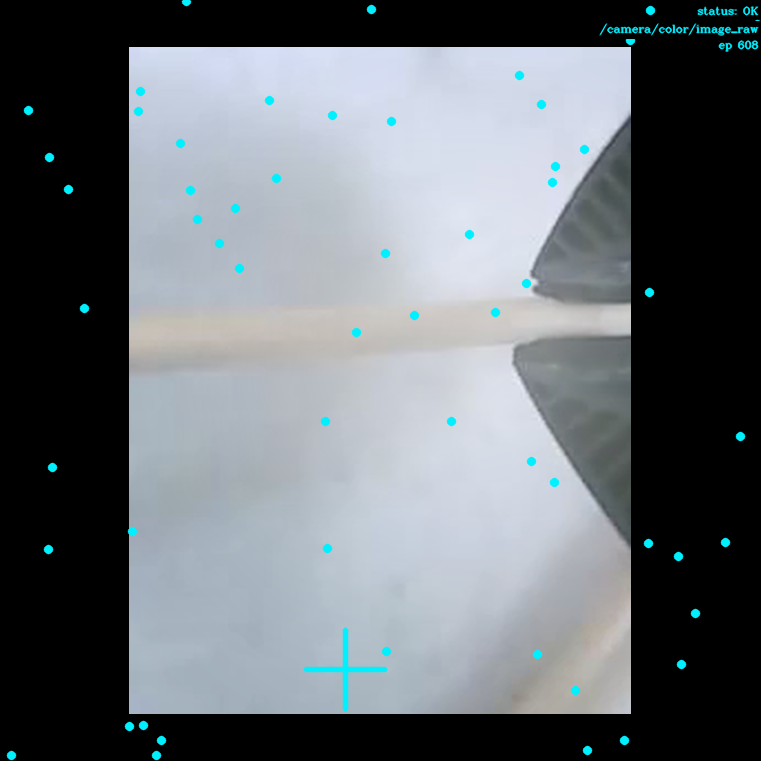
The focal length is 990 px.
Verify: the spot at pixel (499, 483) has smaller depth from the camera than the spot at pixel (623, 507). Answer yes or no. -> no
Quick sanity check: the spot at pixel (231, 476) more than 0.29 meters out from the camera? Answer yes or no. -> no
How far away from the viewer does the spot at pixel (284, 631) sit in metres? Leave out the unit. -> 0.145
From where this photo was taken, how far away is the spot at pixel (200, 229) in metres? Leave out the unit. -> 0.136
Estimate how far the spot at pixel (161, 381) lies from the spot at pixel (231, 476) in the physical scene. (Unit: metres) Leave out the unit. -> 0.017
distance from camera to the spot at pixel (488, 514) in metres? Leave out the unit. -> 0.152
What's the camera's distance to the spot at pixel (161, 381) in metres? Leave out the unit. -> 0.140
